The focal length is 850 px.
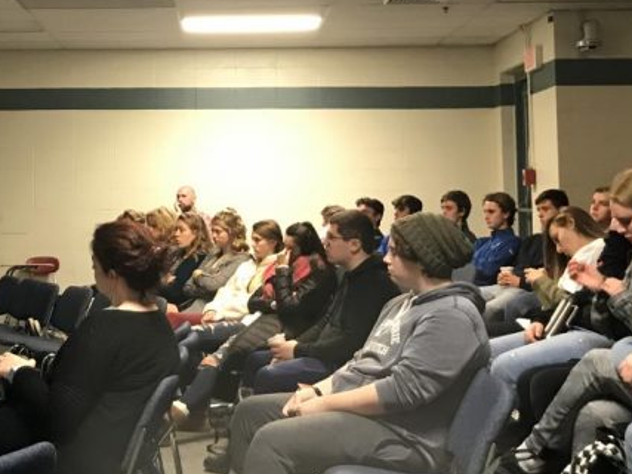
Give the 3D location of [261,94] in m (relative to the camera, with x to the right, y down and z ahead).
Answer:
(-0.55, -1.41, 8.56)

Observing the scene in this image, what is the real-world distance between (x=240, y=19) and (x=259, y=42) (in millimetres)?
786

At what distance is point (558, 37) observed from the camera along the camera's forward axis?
7.54m

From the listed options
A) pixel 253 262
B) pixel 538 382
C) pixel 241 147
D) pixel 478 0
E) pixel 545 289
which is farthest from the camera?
pixel 241 147

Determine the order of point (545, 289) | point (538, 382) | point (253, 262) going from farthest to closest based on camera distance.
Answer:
point (253, 262), point (545, 289), point (538, 382)

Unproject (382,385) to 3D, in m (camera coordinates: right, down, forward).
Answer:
(0.20, 0.45, 2.62)

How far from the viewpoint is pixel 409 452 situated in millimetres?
2627

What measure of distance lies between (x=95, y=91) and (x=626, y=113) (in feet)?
15.8

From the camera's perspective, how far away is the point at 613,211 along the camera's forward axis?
11.6ft

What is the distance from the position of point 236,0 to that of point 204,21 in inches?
27.7

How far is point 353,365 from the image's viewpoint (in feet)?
9.69

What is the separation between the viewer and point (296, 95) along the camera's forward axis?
859cm

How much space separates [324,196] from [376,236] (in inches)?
175

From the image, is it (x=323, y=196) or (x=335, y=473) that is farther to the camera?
(x=323, y=196)

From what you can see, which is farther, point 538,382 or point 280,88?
point 280,88

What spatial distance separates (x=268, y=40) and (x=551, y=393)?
546 cm

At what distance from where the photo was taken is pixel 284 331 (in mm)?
4632

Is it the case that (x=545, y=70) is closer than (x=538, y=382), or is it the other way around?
(x=538, y=382)

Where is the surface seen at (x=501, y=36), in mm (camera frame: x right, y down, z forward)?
(1693, -1868, 8470)

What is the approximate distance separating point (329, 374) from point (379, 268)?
56 cm

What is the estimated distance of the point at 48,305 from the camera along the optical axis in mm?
6115

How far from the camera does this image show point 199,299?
21.3 ft

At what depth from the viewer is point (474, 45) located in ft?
28.7
